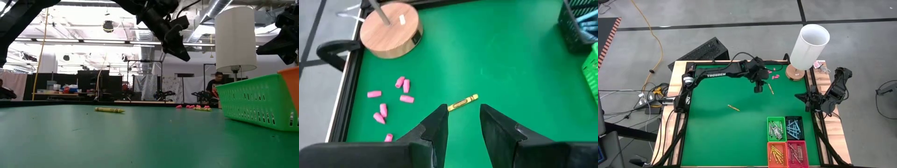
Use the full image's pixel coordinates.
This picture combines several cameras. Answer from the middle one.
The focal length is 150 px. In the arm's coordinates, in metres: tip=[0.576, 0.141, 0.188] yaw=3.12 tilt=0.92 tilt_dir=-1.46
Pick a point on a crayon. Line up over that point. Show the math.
Crayon: pixel (462, 102)
Going straight down, the gripper lands at: (474, 149)
Gap right in the picture ≈ -0.014 m
Gap up in the picture ≈ 0.080 m
Picture right, in the arm's axes = (cos(yaw), sin(yaw)) = (cos(3.12), sin(3.12)) = (-1.000, 0.022)
Picture up, in the arm's axes = (-sin(yaw), cos(yaw)) = (-0.022, -1.000)
Move = gap right · picture right + gap up · picture up = -0.014 · (-1.000, 0.022) + 0.080 · (-0.022, -1.000) = (0.012, -0.080) m
Target = tip + move = (0.576, 0.141) + (0.012, -0.080) = (0.588, 0.061) m
Length of the move = √(0.012² + (-0.080)²) = 0.081 m
Lined up before moving (within 0.02 m)? 0.081 ≥ 0.02, so no
